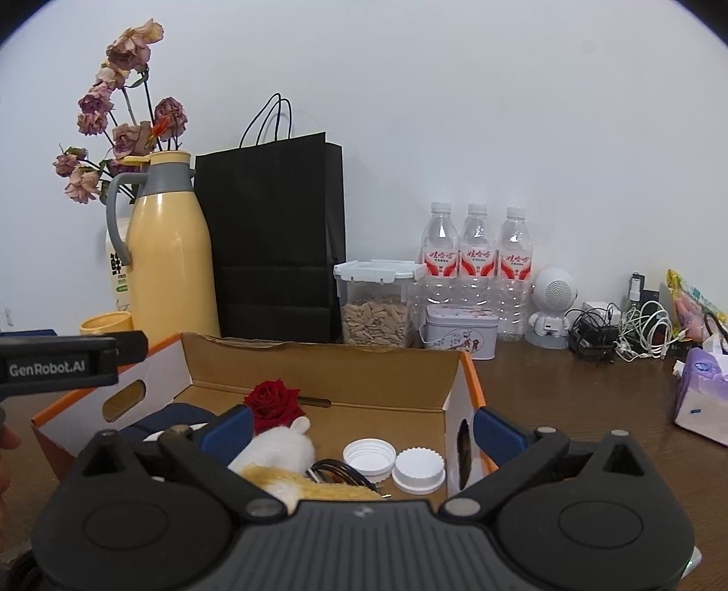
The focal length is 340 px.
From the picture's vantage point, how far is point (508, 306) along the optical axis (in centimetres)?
51.9

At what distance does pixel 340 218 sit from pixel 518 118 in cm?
36.7

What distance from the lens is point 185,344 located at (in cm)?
36.5

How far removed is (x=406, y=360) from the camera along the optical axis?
323 millimetres

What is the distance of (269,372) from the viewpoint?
0.355m

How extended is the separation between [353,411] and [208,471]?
28.1 centimetres

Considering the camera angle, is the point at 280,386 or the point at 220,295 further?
the point at 220,295

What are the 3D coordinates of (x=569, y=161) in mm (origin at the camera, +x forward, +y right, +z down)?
(469, 365, -298)

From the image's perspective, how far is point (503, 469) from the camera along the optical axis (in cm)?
6.9

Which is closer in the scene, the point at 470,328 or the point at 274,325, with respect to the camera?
the point at 470,328

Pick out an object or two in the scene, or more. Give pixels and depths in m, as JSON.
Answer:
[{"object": "plush toy", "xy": [277, 447], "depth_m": 0.207}, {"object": "cardboard box", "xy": [318, 363], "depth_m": 0.341}]

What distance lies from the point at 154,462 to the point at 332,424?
0.254 meters

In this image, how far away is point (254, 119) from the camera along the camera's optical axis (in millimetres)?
535

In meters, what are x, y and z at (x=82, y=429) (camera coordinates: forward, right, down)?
(0.210, -0.248, 0.088)

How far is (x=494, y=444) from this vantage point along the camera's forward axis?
0.362 feet

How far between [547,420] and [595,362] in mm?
223

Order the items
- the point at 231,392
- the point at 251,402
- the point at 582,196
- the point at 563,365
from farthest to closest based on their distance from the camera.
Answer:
1. the point at 582,196
2. the point at 563,365
3. the point at 231,392
4. the point at 251,402

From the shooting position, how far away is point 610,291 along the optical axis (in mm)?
524
